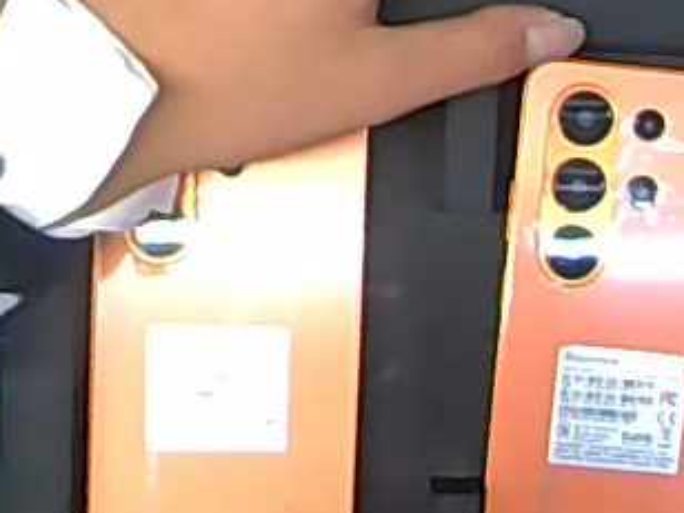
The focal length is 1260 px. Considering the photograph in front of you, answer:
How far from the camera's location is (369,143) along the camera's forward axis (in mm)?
376

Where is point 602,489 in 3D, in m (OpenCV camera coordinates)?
(0.079, 0.071, 0.373)

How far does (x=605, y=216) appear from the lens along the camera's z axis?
0.37 m

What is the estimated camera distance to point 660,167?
0.37 metres

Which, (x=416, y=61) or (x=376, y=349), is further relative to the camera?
(x=376, y=349)

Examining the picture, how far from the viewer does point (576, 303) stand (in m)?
0.37

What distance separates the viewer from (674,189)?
36.7cm

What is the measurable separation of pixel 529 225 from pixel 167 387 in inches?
4.58

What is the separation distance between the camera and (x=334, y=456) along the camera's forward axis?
1.226ft

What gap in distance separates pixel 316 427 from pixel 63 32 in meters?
0.14

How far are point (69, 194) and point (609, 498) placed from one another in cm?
18.0

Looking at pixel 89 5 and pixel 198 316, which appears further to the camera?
pixel 198 316

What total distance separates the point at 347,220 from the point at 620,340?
0.293ft

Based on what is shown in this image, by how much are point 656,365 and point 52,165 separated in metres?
0.18

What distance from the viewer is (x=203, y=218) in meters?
0.37

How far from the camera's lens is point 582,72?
367 millimetres

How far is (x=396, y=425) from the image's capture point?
15.12 inches

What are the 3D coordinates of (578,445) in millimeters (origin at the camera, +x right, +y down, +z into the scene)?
(71, 57, 372)

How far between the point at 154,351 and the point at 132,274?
0.077ft

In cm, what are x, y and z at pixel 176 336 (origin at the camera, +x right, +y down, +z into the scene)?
(-4.7, 2.3, 37.6)

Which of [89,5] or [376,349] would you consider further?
[376,349]
